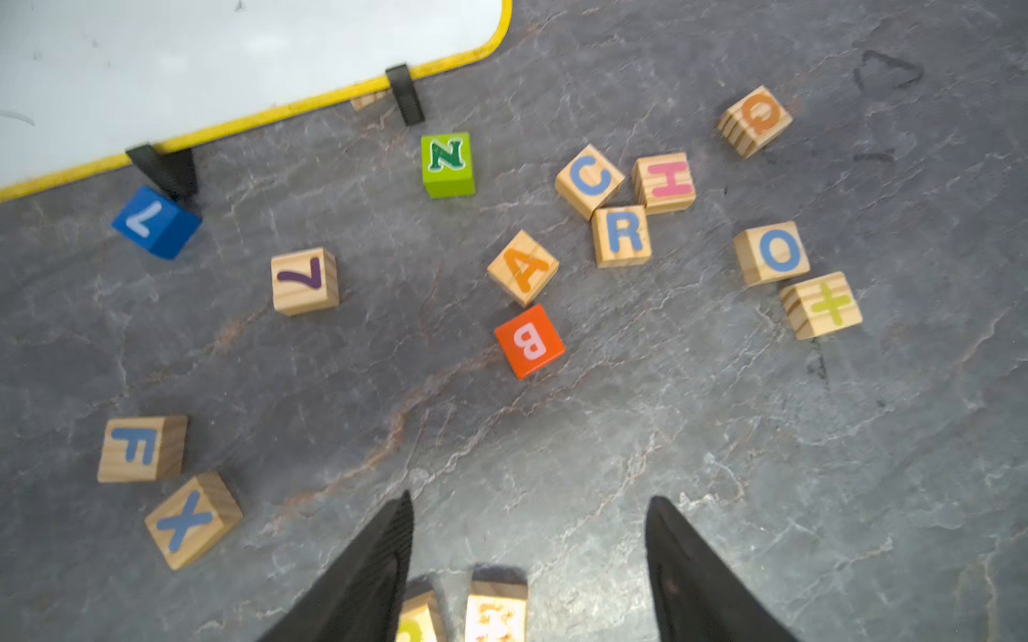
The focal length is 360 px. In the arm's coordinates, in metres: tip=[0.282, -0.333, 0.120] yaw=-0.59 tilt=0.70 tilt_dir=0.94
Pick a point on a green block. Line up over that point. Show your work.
Green block: at (447, 170)
Spot straight below the gripper: (509, 462)
Error right in the image ≈ -0.036 m
Error up in the image ≈ 0.155 m
Image right, in the arm's axes = (cos(yaw), sin(yaw)) = (cos(-0.59), sin(-0.59)) = (0.831, -0.556)
Image up, in the arm's axes = (-sin(yaw), cos(yaw)) = (0.556, 0.831)
Move = error right × image right + error up × image up = -0.036 × (0.831, -0.556) + 0.155 × (0.556, 0.831) = (0.056, 0.149) m
Target = tip + move = (0.282, -0.333) + (0.056, 0.149) = (0.338, -0.184) m
Length of the move = √(0.056² + 0.149²) = 0.159 m
Lined up already (within 0.02 m)? 0.159 ≥ 0.02, so no
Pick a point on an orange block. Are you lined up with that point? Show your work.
Orange block: at (530, 342)
Spot straight below the gripper: (509, 462)
Error right in the image ≈ 0.011 m
Error up in the image ≈ 0.060 m
Image right, in the arm's axes = (cos(yaw), sin(yaw)) = (cos(-0.59), sin(-0.59)) = (0.831, -0.556)
Image up, in the arm's axes = (-sin(yaw), cos(yaw)) = (0.556, 0.831)
Move = error right × image right + error up × image up = 0.011 × (0.831, -0.556) + 0.060 × (0.556, 0.831) = (0.043, 0.044) m
Target = tip + move = (0.282, -0.333) + (0.043, 0.044) = (0.325, -0.289) m
Length of the move = √(0.043² + 0.044²) = 0.062 m
Lined up (within 0.02 m)? 0.062 ≥ 0.02, so no
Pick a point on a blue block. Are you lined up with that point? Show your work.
Blue block: at (155, 223)
Spot straight below the gripper: (509, 462)
Error right in the image ≈ -0.206 m
Error up in the image ≈ 0.126 m
Image right, in the arm's axes = (cos(yaw), sin(yaw)) = (cos(-0.59), sin(-0.59)) = (0.831, -0.556)
Image up, in the arm's axes = (-sin(yaw), cos(yaw)) = (0.556, 0.831)
Move = error right × image right + error up × image up = -0.206 × (0.831, -0.556) + 0.126 × (0.556, 0.831) = (-0.101, 0.219) m
Target = tip + move = (0.282, -0.333) + (-0.101, 0.219) = (0.181, -0.114) m
Length of the move = √((-0.101)² + 0.219²) = 0.241 m
Lined up (within 0.02 m)? 0.241 ≥ 0.02, so no
